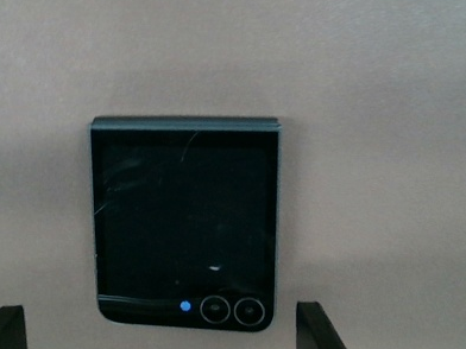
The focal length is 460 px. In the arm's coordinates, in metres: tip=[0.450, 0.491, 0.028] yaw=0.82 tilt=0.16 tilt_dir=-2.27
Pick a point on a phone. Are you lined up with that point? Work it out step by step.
Phone: pixel (186, 224)
Going straight down, the gripper lands at: (169, 294)
Offset right in the picture ≈ 0.007 m
Offset up in the picture ≈ 0.027 m
Picture right, in the arm's axes = (cos(yaw), sin(yaw)) = (cos(0.82), sin(0.82)) = (0.682, 0.731)
Picture up, in the arm's axes = (-sin(yaw), cos(yaw)) = (-0.731, 0.682)
Move = offset right × picture right + offset up × picture up = 0.007 × (0.682, 0.731) + 0.027 × (-0.731, 0.682) = (-0.015, 0.024) m
Target = tip + move = (0.450, 0.491) + (-0.015, 0.024) = (0.435, 0.515) m
Length of the move = √((-0.015)² + 0.024²) = 0.028 m
Lined up (within 0.02 m)? 0.028 ≥ 0.02, so no
